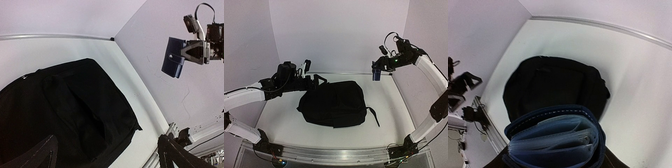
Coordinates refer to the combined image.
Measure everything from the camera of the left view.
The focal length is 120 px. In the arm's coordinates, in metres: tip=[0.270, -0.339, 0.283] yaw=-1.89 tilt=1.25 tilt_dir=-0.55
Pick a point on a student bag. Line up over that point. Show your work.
Student bag: pixel (70, 105)
Where the gripper would land: (51, 155)
Gap right in the picture ≈ -0.003 m
Gap up in the picture ≈ 0.107 m
Picture right, in the arm's axes = (cos(yaw), sin(yaw)) = (cos(-1.89), sin(-1.89)) = (-0.314, -0.949)
Picture up, in the arm's axes = (-sin(yaw), cos(yaw)) = (0.949, -0.314)
Move = gap right × picture right + gap up × picture up = -0.003 × (-0.314, -0.949) + 0.107 × (0.949, -0.314) = (0.102, -0.031) m
Target = tip + move = (0.270, -0.339) + (0.102, -0.031) = (0.372, -0.370) m
Length of the move = √(0.102² + (-0.031)²) = 0.107 m
Already lined up (within 0.02 m)? 0.107 ≥ 0.02, so no
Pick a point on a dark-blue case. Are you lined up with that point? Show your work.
Dark-blue case: pixel (173, 63)
Where the gripper would land: (51, 155)
Gap right in the picture ≈ 0.180 m
Gap up in the picture ≈ 0.202 m
Picture right, in the arm's axes = (cos(yaw), sin(yaw)) = (cos(-1.89), sin(-1.89)) = (-0.314, -0.949)
Picture up, in the arm's axes = (-sin(yaw), cos(yaw)) = (0.949, -0.314)
Move = gap right × picture right + gap up × picture up = 0.180 × (-0.314, -0.949) + 0.202 × (0.949, -0.314) = (0.135, -0.234) m
Target = tip + move = (0.270, -0.339) + (0.135, -0.234) = (0.405, -0.573) m
Length of the move = √(0.135² + (-0.234)²) = 0.270 m
Lined up (within 0.02 m)? 0.270 ≥ 0.02, so no
